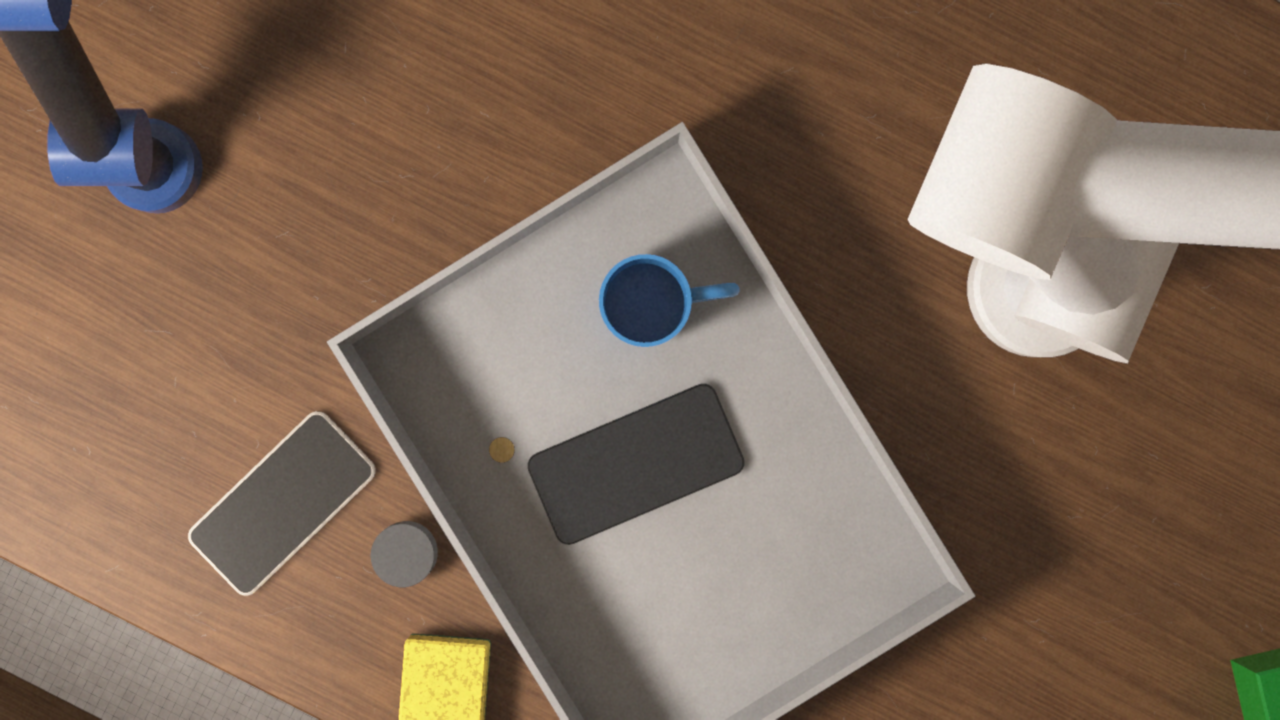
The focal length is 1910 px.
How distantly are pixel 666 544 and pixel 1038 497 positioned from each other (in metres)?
0.284

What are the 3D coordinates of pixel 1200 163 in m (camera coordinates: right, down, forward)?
(0.284, -0.100, 0.967)

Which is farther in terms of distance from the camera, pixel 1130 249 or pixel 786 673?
pixel 786 673

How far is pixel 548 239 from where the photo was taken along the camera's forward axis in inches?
56.64

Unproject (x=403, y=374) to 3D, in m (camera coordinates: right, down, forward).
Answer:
(-0.179, 0.011, 1.439)

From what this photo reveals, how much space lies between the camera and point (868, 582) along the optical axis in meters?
1.440

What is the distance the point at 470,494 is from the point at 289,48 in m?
0.364

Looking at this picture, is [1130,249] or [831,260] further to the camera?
[831,260]

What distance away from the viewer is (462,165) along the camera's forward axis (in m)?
1.441

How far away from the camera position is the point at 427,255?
1.442 m

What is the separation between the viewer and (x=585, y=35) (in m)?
1.441

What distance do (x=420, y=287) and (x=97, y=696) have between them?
1.209 metres

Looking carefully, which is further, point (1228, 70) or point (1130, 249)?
point (1228, 70)

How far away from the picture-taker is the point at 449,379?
56.67 inches

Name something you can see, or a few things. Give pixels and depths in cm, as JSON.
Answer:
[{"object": "phone", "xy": [281, 503], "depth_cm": 143.5}]

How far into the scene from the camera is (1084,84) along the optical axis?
144.1 cm

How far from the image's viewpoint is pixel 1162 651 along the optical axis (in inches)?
56.84

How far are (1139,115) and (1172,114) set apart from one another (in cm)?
2.5
